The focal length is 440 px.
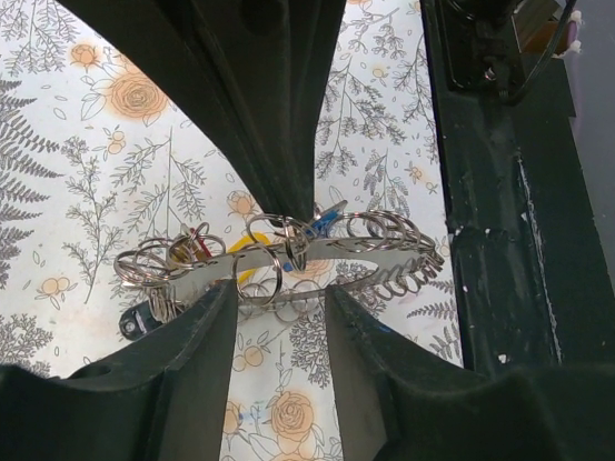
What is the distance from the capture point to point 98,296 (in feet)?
0.87

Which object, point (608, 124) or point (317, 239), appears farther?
point (608, 124)

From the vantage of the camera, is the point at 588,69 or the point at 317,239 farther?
the point at 588,69

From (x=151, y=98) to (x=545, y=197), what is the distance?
31.6cm

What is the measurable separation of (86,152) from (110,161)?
0.061 ft

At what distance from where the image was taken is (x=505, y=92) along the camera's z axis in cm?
36.4

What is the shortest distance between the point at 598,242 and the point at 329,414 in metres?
0.25

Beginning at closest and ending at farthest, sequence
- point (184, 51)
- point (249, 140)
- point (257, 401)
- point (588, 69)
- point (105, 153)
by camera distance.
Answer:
point (184, 51), point (249, 140), point (257, 401), point (105, 153), point (588, 69)

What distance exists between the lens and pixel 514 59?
15.68 inches

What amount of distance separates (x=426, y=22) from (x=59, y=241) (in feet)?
1.18

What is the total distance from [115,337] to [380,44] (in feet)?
1.03

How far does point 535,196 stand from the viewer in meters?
0.35

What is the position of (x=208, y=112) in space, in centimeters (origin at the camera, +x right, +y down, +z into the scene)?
(-2.5, -2.9, 10.7)

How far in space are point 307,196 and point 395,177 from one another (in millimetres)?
212

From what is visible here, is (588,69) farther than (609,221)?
Yes

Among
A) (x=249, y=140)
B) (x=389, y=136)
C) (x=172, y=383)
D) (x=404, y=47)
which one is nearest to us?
(x=172, y=383)

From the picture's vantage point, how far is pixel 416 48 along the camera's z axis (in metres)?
0.39

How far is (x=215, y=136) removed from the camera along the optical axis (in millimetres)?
114

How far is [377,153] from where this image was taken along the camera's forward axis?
0.34m

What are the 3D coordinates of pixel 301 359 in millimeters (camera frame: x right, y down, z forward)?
(-4, 82, 275)

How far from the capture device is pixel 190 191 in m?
0.30

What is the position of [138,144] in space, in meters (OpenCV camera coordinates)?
(-0.122, -0.062, 0.309)

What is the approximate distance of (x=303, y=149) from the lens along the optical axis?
131mm
